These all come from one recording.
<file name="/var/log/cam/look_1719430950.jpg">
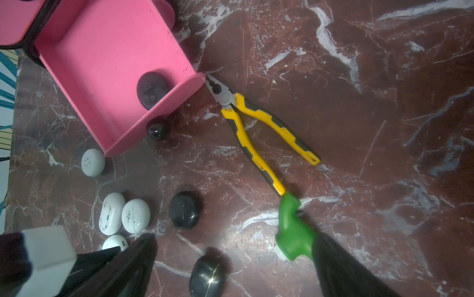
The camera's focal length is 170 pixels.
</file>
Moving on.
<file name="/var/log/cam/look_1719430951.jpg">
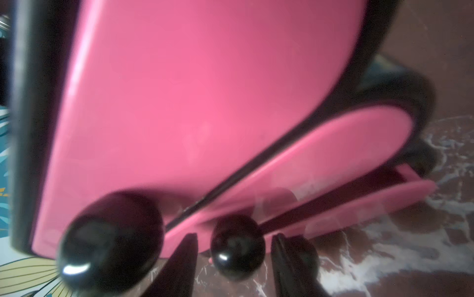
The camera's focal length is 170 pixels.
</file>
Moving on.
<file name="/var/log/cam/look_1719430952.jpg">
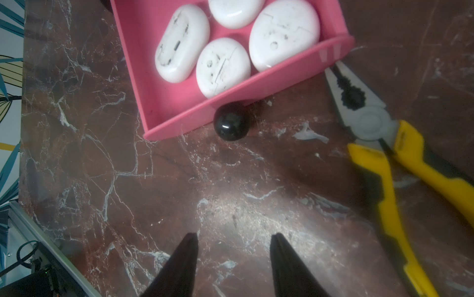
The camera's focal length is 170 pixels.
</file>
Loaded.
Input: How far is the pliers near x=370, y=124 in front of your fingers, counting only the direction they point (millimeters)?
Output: 39 millimetres
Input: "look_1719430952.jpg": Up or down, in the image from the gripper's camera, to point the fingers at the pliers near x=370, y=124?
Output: up
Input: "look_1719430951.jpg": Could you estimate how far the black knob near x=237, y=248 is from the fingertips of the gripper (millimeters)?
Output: 11 millimetres
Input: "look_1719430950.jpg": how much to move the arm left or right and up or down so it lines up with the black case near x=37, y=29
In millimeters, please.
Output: left 239 millimetres / up 116 millimetres
